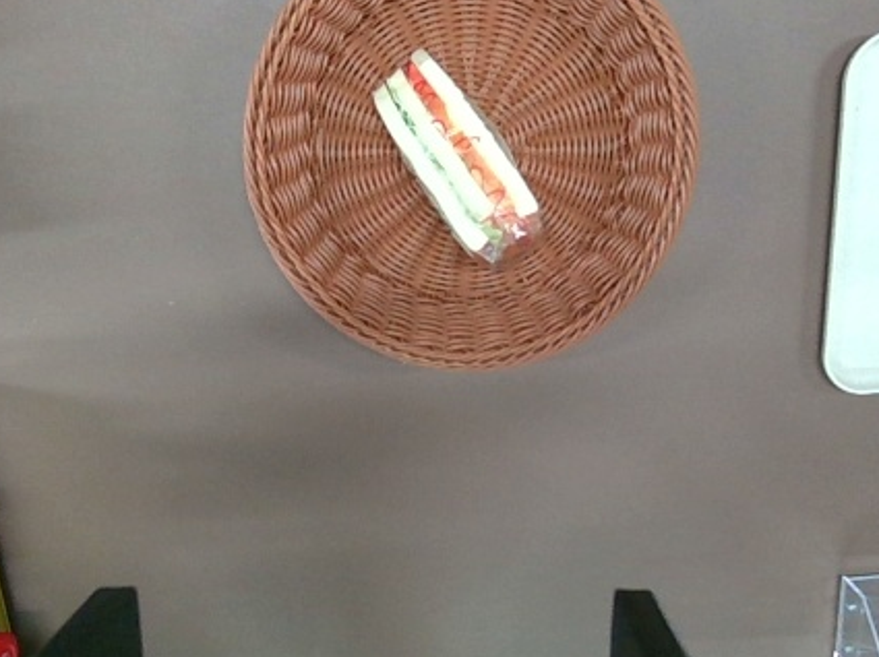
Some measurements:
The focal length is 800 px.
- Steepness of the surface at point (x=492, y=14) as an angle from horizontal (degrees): 2
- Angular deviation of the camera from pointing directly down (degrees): 15
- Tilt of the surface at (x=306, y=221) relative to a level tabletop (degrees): 56
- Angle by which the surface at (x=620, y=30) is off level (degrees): 63
